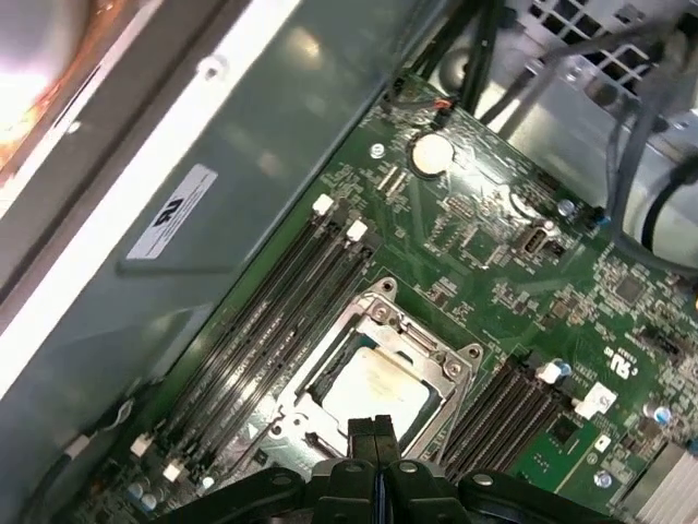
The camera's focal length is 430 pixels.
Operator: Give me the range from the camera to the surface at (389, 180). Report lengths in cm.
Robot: 22.2 centimetres, roughly.
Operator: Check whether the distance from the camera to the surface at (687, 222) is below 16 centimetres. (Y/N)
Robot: N.
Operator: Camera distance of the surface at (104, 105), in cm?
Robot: It's 7.3 centimetres away.
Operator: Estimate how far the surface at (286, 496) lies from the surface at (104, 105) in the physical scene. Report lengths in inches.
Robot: They're about 3.5 inches apart.
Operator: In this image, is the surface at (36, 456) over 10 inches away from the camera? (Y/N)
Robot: N.
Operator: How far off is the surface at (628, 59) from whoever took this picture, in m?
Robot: That's 0.208 metres.
